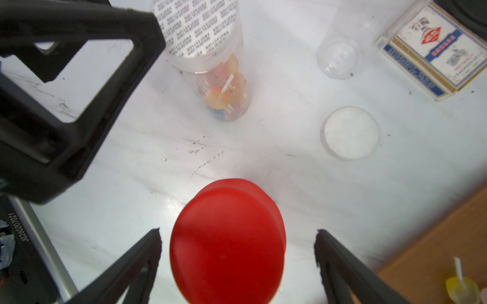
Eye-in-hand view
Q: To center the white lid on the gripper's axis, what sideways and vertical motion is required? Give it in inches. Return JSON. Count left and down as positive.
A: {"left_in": -4.7, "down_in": -0.7}
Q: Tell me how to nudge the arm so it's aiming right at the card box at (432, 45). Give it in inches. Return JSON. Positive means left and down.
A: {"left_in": -8.0, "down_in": -3.8}
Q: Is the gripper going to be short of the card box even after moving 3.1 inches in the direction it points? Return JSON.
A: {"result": true}
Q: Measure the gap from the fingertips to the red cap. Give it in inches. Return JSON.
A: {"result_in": 0.3}
